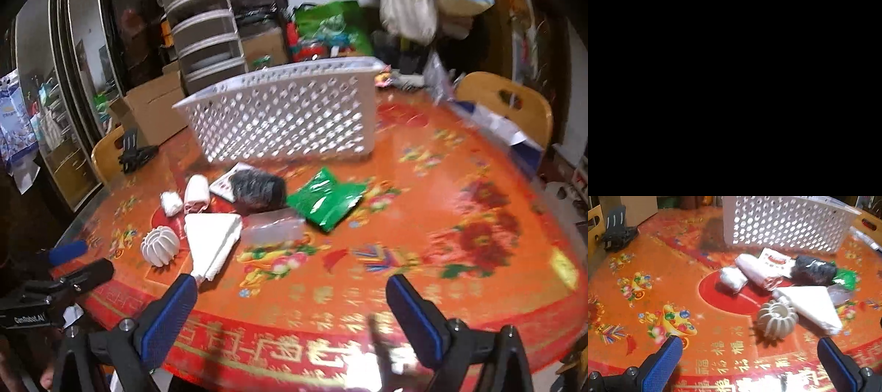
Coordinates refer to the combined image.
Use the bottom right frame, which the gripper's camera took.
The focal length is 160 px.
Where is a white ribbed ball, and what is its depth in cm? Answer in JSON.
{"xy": [777, 320], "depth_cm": 15.2}
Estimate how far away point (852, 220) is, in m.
0.27
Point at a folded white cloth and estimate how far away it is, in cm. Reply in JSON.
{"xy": [814, 305], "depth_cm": 18.5}
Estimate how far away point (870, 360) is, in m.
0.15
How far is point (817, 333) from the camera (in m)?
0.18
